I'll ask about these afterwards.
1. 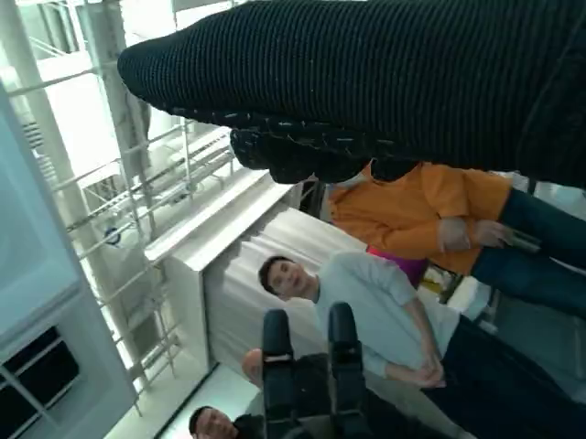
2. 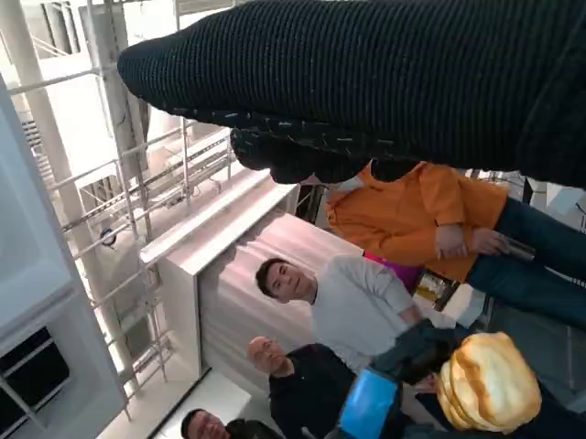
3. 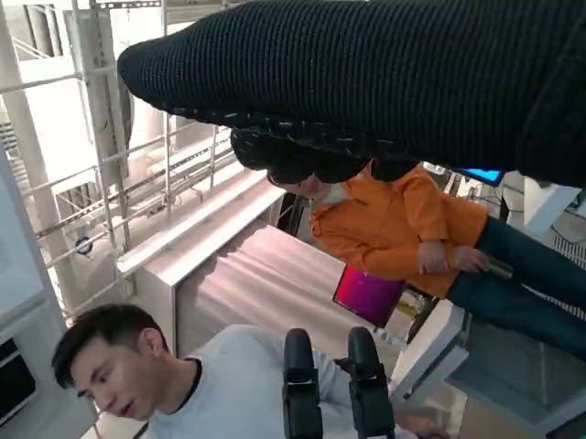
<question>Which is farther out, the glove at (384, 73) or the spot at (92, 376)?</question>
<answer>The spot at (92, 376)</answer>
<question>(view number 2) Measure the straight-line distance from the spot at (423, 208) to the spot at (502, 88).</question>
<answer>1.155m</answer>
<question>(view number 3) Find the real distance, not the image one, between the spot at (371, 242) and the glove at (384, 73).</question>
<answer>1.198m</answer>
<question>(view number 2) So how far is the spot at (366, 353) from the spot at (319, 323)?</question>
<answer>0.201m</answer>
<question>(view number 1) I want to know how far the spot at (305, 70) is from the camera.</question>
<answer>0.076m</answer>
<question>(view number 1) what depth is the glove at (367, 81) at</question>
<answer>0.072m</answer>
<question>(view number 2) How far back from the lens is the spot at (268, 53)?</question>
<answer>0.077m</answer>
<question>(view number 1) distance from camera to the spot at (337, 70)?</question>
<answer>0.074m</answer>
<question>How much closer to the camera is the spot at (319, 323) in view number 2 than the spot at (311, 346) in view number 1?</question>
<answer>0.784m</answer>
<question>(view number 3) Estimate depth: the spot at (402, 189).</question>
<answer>1.160m</answer>
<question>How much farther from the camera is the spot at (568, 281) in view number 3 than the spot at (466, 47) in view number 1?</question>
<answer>1.028m</answer>
